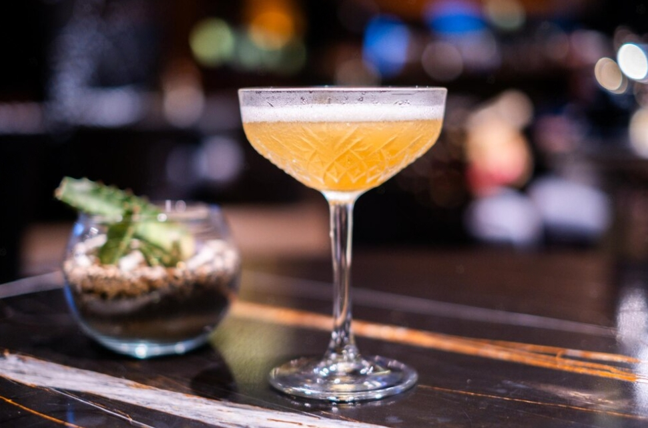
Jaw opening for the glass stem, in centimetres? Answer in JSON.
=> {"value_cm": 0.9}
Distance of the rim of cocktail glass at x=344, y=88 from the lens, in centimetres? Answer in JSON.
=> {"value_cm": 56.4}
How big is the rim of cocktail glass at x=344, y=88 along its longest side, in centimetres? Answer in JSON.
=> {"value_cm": 10.3}
